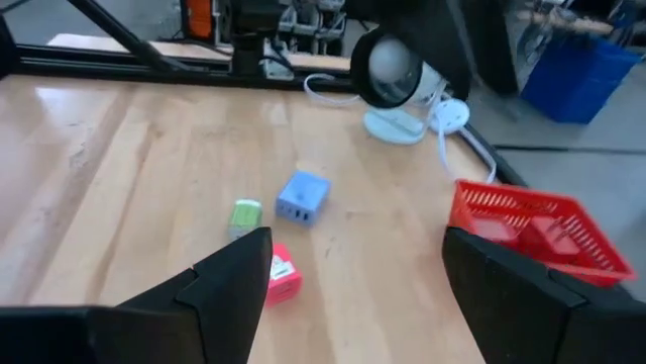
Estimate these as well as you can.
The blue block seen at (304,193) — how wide is it in reality in mm? Return JSON. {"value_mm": 45}
How far is it from the blue block seen at (304,193) over to the red block seen at (286,278) in mm? Return JSON. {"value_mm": 110}
distance from camera to the red block seen at (286,278) in mm? Return JSON. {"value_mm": 267}
